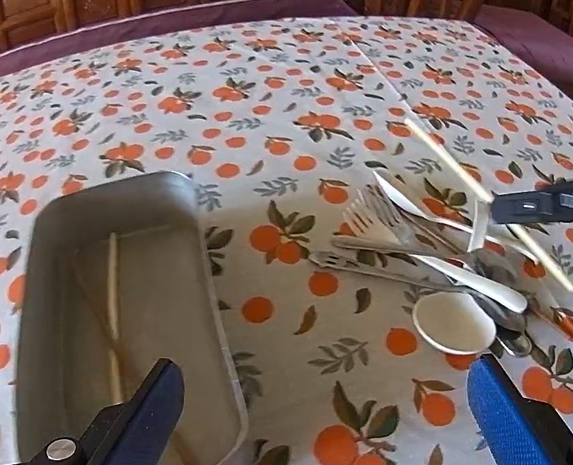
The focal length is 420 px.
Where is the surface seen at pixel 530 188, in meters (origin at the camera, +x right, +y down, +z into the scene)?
(0.239, -0.046, 0.364)

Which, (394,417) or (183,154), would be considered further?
(183,154)

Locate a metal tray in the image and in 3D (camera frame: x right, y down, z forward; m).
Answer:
(55,306), at (-0.166, 0.050, 0.265)

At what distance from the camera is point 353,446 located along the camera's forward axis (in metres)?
0.212

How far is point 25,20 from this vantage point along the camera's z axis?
1.056 metres

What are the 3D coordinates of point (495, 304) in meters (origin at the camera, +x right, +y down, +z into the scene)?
(0.139, 0.048, 0.253)

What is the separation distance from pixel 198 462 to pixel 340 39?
61.0cm

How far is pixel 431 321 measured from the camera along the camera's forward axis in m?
0.252

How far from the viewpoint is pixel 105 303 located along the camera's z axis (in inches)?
11.03

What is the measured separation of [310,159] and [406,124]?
0.418ft

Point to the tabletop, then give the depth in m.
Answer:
[260, 114], 0.448 m

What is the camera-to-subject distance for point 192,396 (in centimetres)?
23.5

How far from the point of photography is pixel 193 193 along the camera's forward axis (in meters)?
0.289

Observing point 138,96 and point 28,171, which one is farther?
point 138,96

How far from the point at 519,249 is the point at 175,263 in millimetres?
273

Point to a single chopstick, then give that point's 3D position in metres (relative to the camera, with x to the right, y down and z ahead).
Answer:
[475, 187], at (0.175, -0.044, 0.363)

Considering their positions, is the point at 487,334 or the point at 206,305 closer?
the point at 487,334

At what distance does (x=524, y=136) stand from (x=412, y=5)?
1.750 feet

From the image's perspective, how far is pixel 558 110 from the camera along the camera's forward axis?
0.486 meters

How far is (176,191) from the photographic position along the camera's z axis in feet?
0.987
